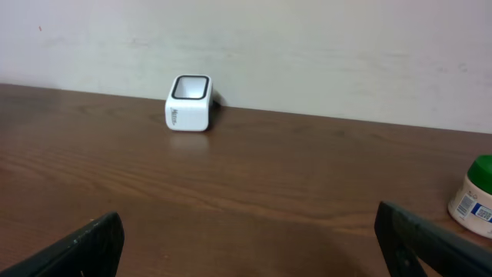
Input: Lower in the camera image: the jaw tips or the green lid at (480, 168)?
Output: The jaw tips
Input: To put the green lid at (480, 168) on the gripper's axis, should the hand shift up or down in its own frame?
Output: Down
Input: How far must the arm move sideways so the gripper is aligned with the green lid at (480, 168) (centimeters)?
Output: Right 27.9 centimeters
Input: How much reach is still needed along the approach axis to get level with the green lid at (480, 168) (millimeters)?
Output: 181 millimeters
